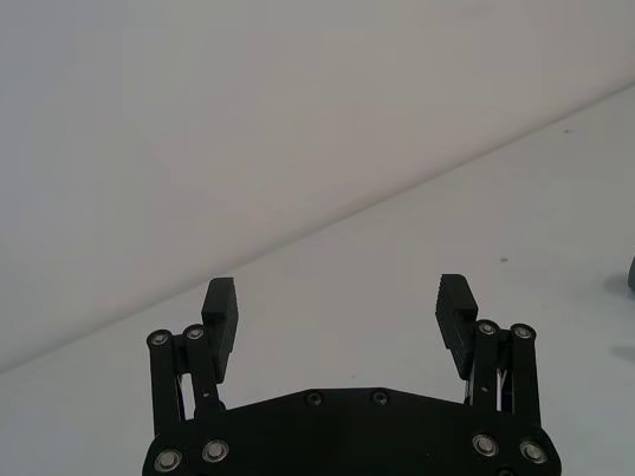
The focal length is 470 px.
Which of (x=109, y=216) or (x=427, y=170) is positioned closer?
(x=109, y=216)

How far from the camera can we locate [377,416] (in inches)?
4.26

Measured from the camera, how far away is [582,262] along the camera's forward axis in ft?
1.113

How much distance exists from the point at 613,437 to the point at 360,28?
0.338 m

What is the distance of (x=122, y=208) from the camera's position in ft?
1.188

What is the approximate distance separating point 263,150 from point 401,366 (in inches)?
8.29

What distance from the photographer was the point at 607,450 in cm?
23.1

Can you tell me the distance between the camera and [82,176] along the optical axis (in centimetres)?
33.8

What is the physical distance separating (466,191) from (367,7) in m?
0.192

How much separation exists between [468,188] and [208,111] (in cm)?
25.7

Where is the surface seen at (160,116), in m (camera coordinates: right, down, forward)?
(-0.117, -0.090, 0.345)

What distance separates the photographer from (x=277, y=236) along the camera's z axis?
1.446ft

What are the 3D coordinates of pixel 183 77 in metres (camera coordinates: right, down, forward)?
(-0.098, -0.118, 0.341)

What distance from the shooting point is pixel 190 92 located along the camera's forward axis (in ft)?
1.141

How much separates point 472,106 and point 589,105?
0.633ft

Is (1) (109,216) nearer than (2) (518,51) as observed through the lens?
Yes

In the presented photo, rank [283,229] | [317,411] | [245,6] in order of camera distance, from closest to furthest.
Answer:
[317,411] < [245,6] < [283,229]

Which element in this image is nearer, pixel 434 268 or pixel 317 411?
pixel 317 411

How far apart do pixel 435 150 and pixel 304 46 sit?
0.187m

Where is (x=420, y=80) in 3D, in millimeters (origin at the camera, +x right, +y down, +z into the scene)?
(97, -149, 439)

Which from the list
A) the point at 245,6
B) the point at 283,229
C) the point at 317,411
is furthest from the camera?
the point at 283,229

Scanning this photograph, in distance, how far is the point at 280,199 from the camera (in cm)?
42.5

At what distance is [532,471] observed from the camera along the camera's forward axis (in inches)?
3.76
